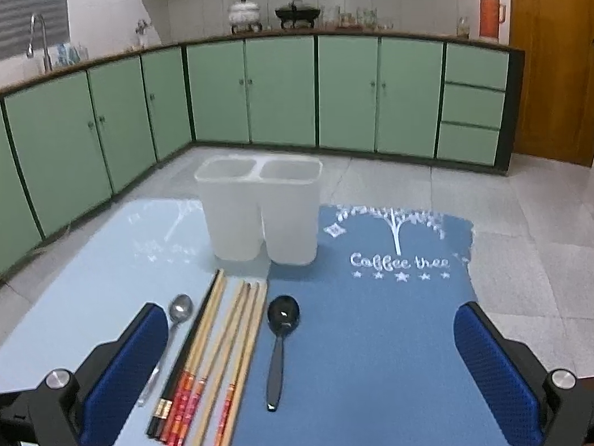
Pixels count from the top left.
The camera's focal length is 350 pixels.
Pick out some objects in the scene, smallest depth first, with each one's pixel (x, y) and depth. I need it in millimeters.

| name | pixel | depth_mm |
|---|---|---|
| wooden chopstick | [163, 406] | 255 |
| black spoon | [283, 312] | 355 |
| silver metal spoon | [180, 309] | 366 |

